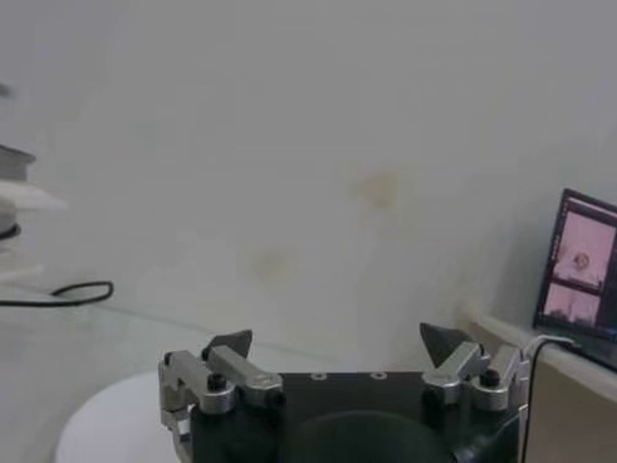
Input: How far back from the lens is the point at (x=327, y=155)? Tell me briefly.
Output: The point at (x=327, y=155) has a depth from the camera of 728mm.
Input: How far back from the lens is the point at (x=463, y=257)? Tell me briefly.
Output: The point at (x=463, y=257) has a depth from the camera of 782mm.
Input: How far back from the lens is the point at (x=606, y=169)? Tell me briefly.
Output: The point at (x=606, y=169) has a depth from the camera of 813mm.
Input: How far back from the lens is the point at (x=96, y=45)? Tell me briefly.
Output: The point at (x=96, y=45) has a depth from the camera of 682mm.
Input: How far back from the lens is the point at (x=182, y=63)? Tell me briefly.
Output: The point at (x=182, y=63) has a depth from the camera of 686mm.
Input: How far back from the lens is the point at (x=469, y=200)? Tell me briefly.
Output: The point at (x=469, y=200) has a depth from the camera of 774mm.
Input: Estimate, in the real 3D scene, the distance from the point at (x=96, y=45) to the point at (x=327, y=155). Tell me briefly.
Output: The direct distance between the point at (x=96, y=45) and the point at (x=327, y=155) works out to 417mm.
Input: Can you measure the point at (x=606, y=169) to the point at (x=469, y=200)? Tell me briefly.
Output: A string stretched from the point at (x=606, y=169) to the point at (x=469, y=200) would measure 307mm.
